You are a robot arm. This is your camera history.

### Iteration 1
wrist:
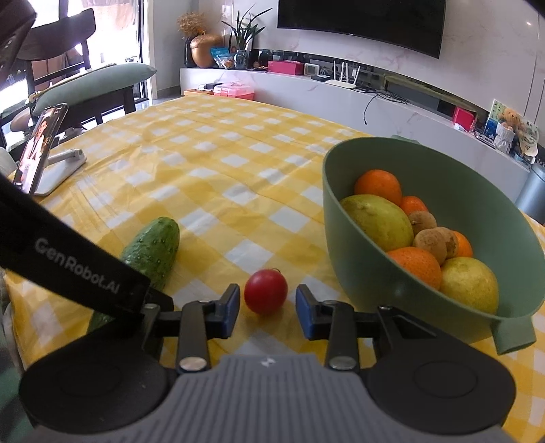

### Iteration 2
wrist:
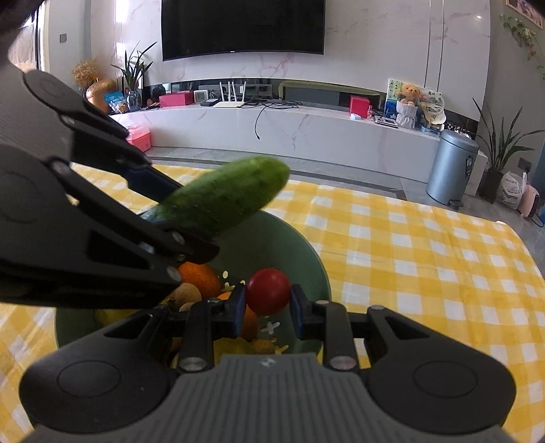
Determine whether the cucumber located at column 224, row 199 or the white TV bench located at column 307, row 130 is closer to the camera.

the cucumber

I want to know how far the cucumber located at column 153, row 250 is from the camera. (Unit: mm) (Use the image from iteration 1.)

163 millimetres

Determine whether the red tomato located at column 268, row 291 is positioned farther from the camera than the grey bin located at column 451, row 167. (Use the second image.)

no

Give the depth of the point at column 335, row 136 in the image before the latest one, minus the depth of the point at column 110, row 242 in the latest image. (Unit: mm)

350 millimetres

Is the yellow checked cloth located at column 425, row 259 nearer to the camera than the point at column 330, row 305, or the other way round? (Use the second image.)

the point at column 330, row 305

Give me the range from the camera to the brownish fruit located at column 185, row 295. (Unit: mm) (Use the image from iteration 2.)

184 millimetres

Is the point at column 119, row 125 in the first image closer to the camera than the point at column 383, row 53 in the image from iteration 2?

yes

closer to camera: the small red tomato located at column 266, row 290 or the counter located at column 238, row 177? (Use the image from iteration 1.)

the small red tomato

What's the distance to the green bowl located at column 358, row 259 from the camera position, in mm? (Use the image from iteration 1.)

121 millimetres

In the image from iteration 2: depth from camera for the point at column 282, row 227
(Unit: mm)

208 millimetres

